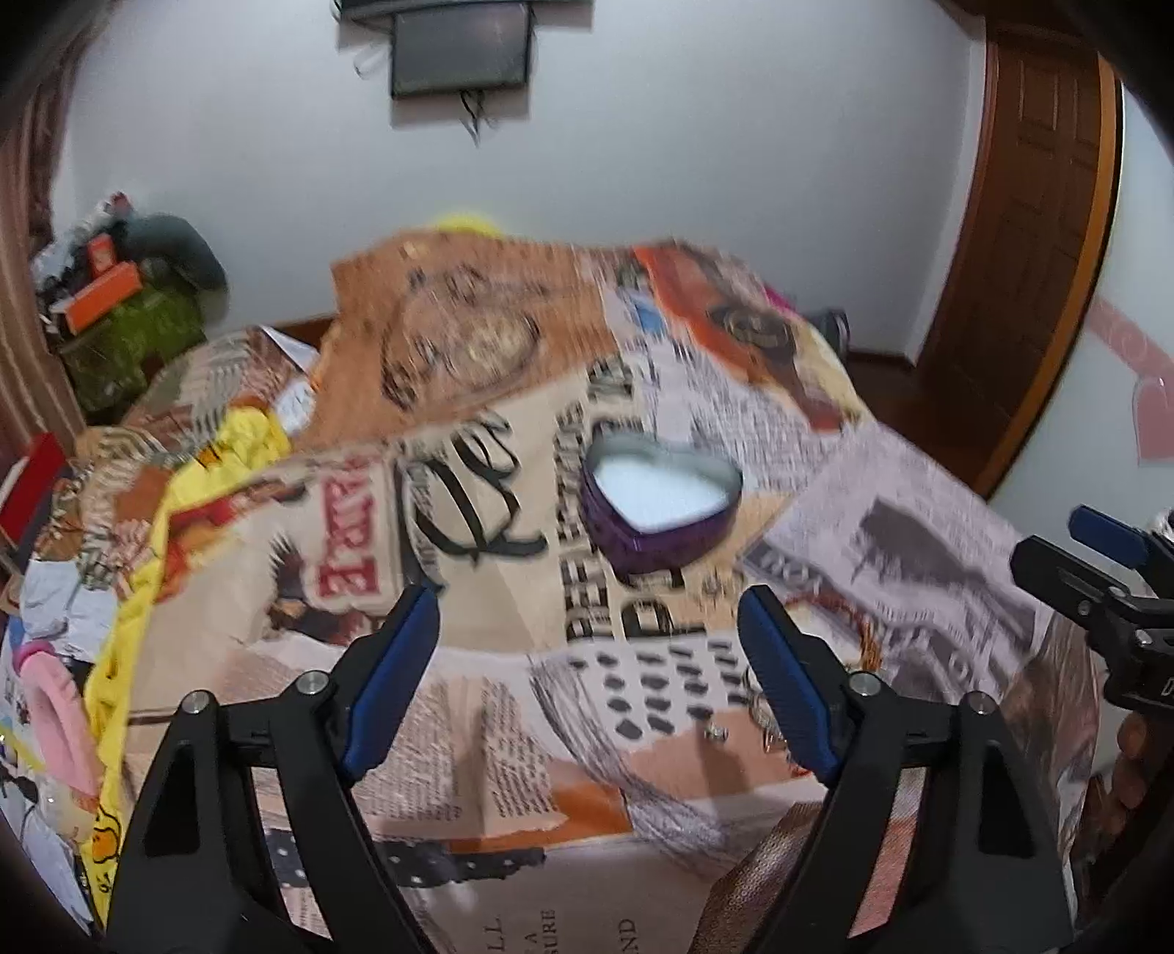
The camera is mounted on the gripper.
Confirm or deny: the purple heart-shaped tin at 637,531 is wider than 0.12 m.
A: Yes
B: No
B
